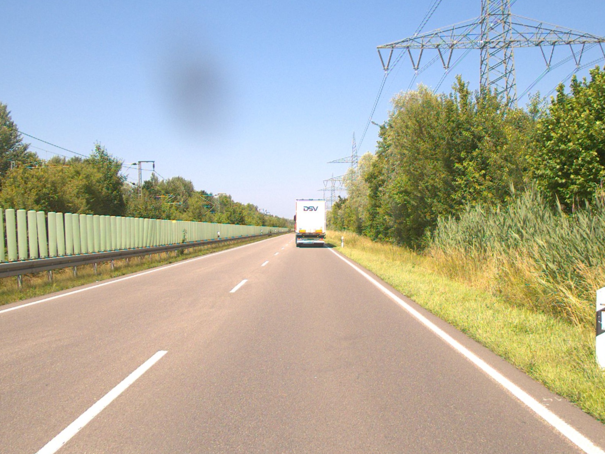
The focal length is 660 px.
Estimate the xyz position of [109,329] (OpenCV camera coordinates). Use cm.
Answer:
(-295, 150, 1017)

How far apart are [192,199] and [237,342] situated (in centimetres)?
5741

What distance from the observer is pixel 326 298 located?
14481 mm

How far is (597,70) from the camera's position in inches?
738

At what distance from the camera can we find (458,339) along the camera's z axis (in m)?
9.07

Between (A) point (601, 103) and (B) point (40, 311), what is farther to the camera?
(A) point (601, 103)

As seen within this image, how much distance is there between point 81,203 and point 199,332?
72.4ft

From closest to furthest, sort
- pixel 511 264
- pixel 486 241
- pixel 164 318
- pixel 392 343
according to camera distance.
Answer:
1. pixel 392 343
2. pixel 164 318
3. pixel 511 264
4. pixel 486 241

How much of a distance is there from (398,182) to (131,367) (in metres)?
38.0

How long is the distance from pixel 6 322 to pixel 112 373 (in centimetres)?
510

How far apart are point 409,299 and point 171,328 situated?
19.3 ft

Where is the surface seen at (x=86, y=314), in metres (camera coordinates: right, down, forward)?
(-3.90, 1.51, 12.01)

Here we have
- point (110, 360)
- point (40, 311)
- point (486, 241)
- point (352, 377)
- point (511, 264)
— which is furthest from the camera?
point (486, 241)

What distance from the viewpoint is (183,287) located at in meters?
17.5

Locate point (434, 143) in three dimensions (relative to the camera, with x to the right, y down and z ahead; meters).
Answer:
(7.49, -4.53, 37.44)

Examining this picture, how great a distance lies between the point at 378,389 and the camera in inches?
249

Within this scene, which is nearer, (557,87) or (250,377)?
(250,377)

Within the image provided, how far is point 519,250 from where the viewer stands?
13.8 meters

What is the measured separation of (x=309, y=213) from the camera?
181ft

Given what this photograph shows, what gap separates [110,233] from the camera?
24141 mm

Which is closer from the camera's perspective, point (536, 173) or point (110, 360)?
point (110, 360)

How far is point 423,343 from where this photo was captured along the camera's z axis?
346 inches

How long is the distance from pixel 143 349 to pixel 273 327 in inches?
95.3
